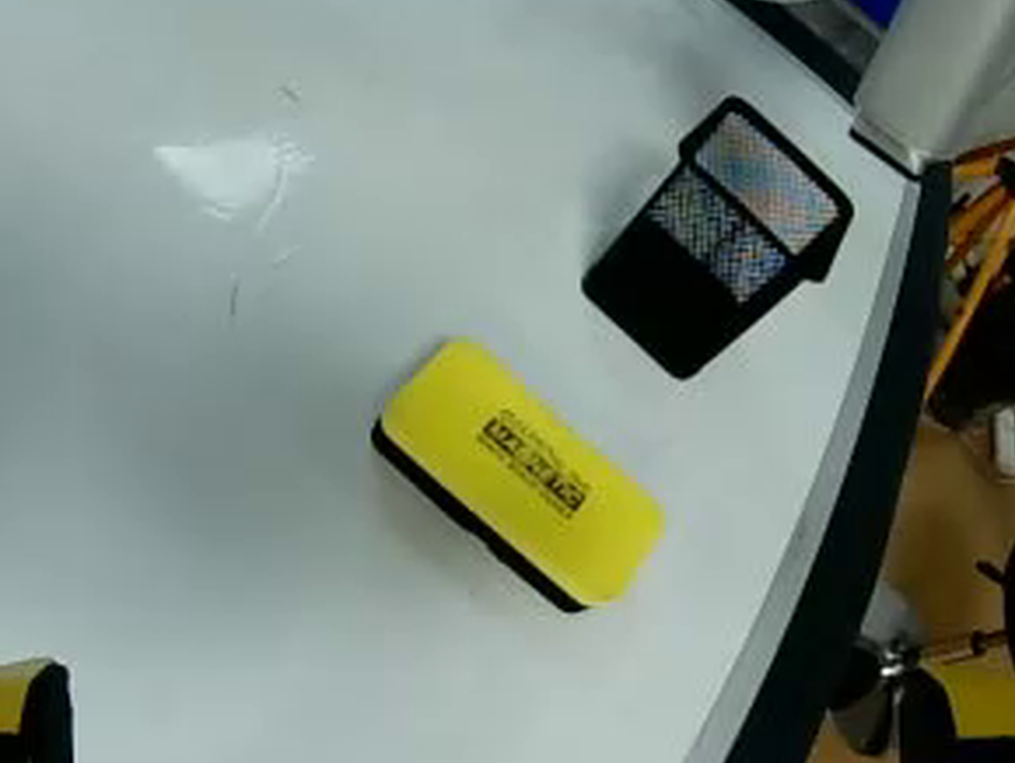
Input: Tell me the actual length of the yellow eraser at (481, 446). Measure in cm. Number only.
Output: 10.9
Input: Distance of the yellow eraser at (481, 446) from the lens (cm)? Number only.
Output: 26.6
